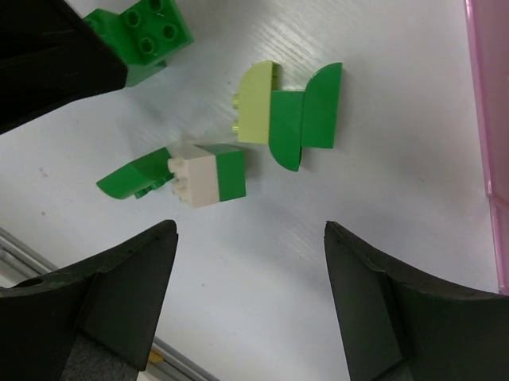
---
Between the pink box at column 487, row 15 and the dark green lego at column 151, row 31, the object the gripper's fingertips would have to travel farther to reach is the pink box.
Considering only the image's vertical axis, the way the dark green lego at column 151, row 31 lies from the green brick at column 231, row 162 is up.
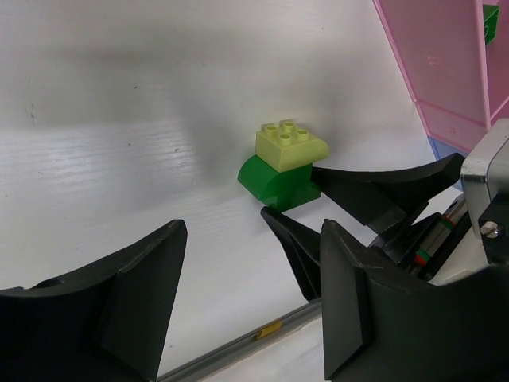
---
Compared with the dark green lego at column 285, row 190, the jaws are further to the left in the image.
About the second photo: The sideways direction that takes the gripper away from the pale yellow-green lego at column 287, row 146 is left.
